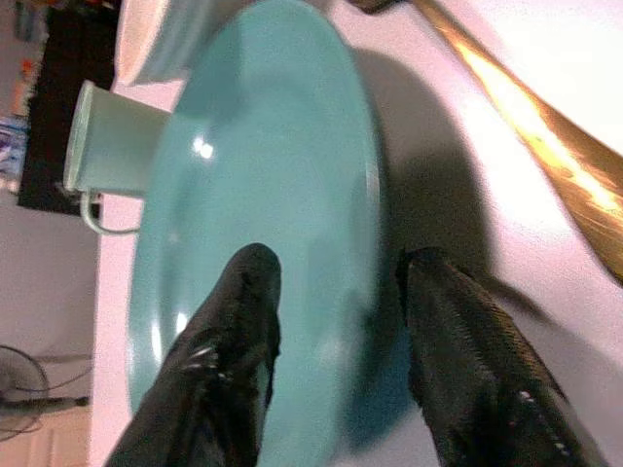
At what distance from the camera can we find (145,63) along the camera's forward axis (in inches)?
8.25

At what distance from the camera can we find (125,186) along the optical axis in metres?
0.263

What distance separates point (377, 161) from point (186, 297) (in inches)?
7.18

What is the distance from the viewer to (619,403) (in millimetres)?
78

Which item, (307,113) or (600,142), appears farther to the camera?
(307,113)

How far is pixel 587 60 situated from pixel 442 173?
0.139 feet

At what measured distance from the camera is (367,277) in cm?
9.2

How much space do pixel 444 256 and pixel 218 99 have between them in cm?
17.1

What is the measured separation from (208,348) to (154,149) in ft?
0.756

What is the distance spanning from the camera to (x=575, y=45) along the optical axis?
92 mm

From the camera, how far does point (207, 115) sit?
227mm

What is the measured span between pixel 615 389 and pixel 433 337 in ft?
0.128

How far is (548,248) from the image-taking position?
0.091 metres

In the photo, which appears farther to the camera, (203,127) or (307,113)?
(203,127)

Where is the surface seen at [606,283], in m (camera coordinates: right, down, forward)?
(0.061, 0.011, 0.081)

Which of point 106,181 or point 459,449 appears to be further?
point 106,181

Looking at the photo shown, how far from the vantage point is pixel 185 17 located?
0.189 metres

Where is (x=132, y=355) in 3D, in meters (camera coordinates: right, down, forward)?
(-0.104, 0.074, 0.231)

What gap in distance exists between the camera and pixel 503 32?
106 mm

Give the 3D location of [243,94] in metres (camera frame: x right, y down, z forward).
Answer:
(-0.034, -0.069, 0.201)

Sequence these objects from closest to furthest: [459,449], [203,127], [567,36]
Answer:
[459,449] → [567,36] → [203,127]

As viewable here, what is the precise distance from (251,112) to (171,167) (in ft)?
0.248

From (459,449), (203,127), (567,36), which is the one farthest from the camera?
(203,127)
